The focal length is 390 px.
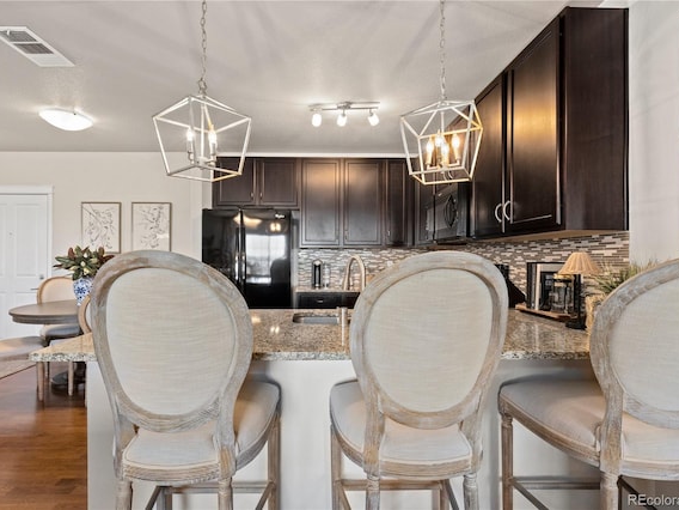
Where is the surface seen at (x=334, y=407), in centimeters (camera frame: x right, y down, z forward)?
(-2, 50, 128)

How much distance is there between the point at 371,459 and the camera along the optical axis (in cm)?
104

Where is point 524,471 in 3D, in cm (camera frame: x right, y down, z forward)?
(74, 87, 160)

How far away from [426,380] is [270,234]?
3072 millimetres

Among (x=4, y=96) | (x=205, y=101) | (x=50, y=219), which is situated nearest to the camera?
(x=205, y=101)

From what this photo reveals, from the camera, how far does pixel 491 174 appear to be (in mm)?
2458

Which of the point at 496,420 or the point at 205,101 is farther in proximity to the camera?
the point at 496,420

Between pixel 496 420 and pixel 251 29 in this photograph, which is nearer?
pixel 496 420

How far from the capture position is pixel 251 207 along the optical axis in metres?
4.19

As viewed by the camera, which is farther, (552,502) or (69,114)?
(69,114)

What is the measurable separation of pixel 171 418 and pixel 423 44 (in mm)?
2144

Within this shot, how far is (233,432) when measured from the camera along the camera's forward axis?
1046mm

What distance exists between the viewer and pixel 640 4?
5.84ft

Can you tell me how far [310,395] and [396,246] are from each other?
119 inches

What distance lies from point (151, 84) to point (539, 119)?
2391 mm

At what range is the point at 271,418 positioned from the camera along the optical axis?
49.8 inches

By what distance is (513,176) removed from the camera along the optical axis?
2199 mm

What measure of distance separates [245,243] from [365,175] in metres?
1.53

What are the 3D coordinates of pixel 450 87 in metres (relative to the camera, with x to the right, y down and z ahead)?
(0.76, -1.15, 2.73)

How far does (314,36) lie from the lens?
2037mm

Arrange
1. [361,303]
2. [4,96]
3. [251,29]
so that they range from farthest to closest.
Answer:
[4,96] → [251,29] → [361,303]

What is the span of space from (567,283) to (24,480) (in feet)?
9.87

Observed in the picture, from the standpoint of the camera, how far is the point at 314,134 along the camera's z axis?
3641mm
